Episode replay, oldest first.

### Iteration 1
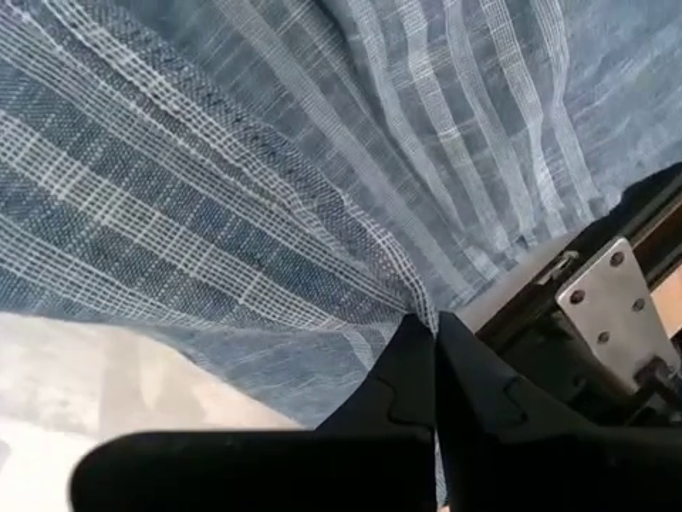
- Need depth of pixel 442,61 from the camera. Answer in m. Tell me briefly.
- I'd say 0.17 m.
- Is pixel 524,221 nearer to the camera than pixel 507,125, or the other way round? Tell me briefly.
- Pixel 507,125 is nearer the lens.
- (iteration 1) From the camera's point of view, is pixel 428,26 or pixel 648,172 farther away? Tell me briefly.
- It's pixel 648,172.

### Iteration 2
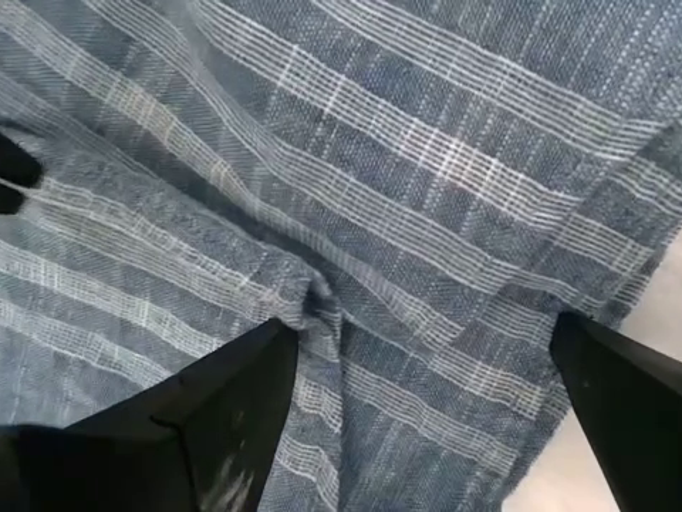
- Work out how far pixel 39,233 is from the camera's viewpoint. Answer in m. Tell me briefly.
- It's roughly 0.13 m from the lens.
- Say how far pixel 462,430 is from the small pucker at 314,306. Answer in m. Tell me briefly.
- About 0.05 m, straight-line.
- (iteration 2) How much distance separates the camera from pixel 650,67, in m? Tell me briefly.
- Estimated at 0.07 m.

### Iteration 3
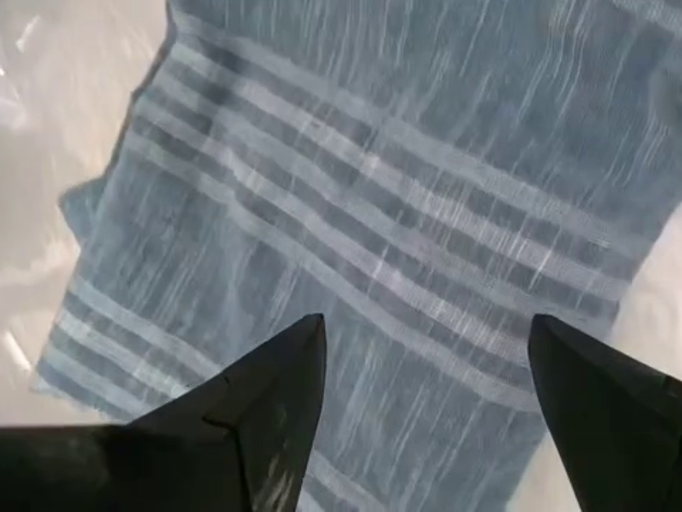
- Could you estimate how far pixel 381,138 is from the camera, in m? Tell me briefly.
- Pixel 381,138 sits about 0.20 m away.
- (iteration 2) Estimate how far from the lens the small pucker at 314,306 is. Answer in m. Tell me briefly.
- It's 0.11 m away.

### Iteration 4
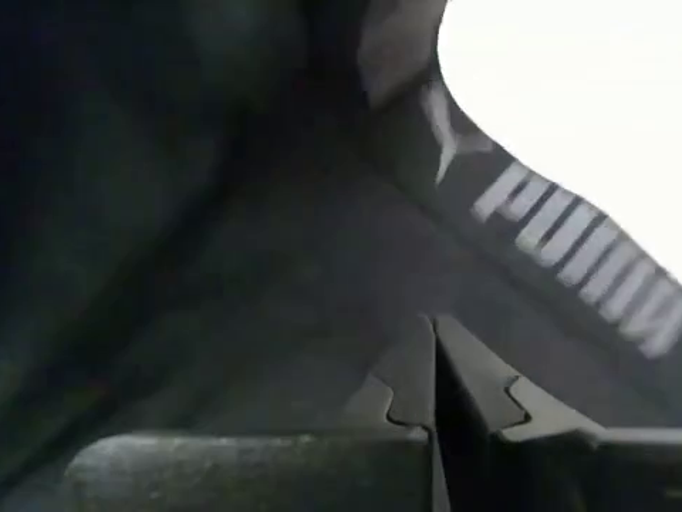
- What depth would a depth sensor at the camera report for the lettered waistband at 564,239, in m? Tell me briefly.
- I'd estimate 0.16 m.
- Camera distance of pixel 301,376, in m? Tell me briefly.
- I'd estimate 0.15 m.
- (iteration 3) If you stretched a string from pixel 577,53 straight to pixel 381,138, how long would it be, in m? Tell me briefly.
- My estimate is 0.08 m.
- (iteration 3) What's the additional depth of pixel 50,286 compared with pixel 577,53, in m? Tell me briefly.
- My estimate is 0.17 m.
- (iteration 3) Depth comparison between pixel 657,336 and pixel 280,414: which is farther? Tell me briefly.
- Looks like pixel 657,336.
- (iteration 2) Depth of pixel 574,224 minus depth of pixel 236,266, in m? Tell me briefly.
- Roughly -0.02 m.
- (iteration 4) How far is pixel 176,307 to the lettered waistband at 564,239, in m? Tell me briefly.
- Straight line: 0.14 m.
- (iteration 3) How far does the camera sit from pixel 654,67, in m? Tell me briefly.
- Pixel 654,67 sits about 0.16 m away.
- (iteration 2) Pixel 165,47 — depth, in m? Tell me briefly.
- That's 0.11 m.
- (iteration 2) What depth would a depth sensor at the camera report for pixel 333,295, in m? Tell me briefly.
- Looks like 0.11 m.
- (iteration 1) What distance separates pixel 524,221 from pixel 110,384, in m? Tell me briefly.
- It comes to 0.19 m.
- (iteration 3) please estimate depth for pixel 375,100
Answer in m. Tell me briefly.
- 0.20 m.
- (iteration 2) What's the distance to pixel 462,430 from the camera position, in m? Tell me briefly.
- Close to 0.11 m.
